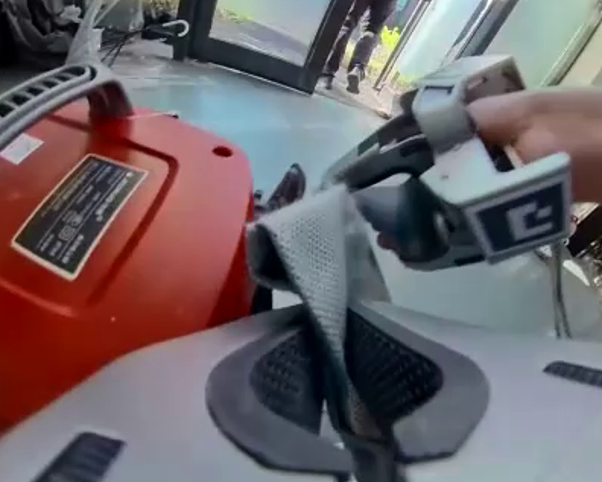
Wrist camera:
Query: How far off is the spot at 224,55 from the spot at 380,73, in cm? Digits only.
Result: 126.8
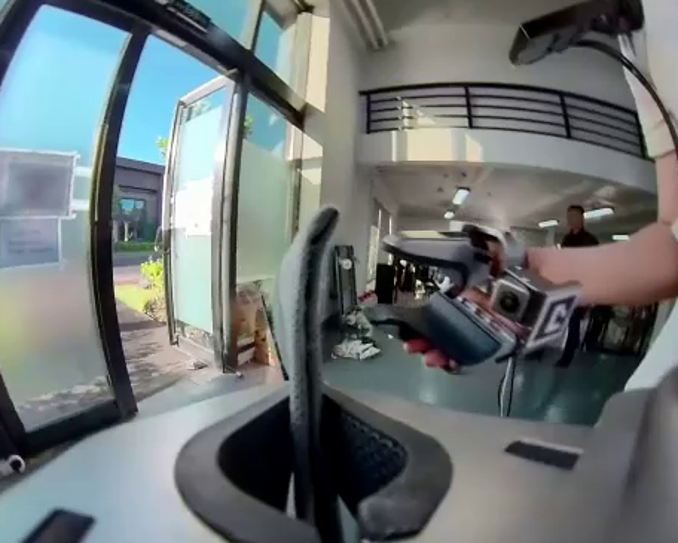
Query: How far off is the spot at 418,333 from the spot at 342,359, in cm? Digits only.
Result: 195.9
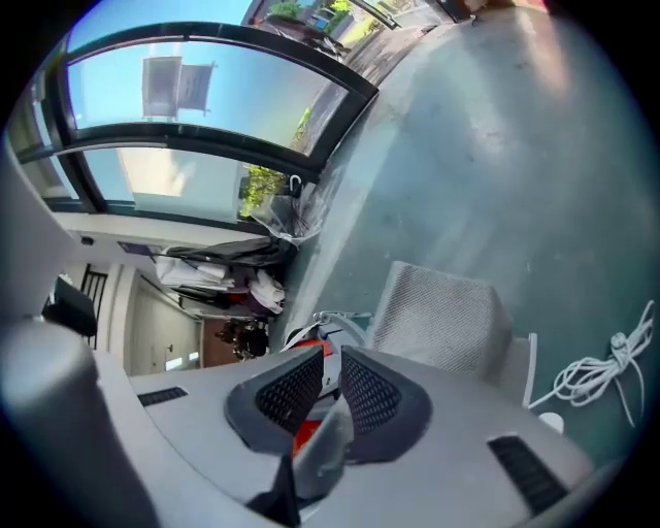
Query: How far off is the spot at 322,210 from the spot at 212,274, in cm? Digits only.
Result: 116.8
